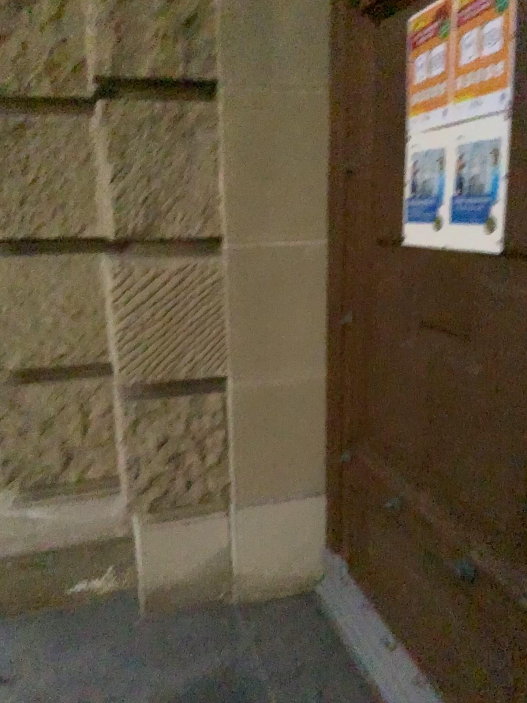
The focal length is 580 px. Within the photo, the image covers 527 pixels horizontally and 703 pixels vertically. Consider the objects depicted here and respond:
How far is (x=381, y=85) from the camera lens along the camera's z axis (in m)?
1.77

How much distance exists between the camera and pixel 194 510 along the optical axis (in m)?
2.31

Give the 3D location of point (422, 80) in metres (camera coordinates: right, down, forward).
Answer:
(0.43, -0.70, 1.55)

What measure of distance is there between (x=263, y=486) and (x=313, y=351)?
1.86 feet

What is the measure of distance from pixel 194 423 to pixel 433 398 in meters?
0.93

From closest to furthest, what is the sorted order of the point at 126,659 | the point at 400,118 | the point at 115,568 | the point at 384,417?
1. the point at 400,118
2. the point at 384,417
3. the point at 126,659
4. the point at 115,568

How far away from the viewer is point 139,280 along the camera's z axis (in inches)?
78.9

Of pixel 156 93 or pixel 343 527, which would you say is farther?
pixel 343 527

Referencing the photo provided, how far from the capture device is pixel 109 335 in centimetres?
203

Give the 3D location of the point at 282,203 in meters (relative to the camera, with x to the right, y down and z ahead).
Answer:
(0.07, -0.50, 2.06)

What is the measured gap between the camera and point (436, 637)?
5.58ft

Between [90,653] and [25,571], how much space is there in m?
0.47

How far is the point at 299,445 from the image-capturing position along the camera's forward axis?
229cm

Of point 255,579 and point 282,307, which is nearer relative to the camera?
point 282,307

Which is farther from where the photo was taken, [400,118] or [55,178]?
[55,178]

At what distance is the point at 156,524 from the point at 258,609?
1.77ft

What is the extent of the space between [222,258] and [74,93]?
0.84 m

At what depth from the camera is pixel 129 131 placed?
75.1 inches

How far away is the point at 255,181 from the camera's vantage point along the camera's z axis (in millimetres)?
2020

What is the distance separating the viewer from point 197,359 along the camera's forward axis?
2.13 meters

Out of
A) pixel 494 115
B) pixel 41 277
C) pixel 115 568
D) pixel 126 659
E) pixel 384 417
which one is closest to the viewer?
pixel 494 115

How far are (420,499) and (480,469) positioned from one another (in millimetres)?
333

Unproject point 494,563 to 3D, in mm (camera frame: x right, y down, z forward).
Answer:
(562, 531, 1415)
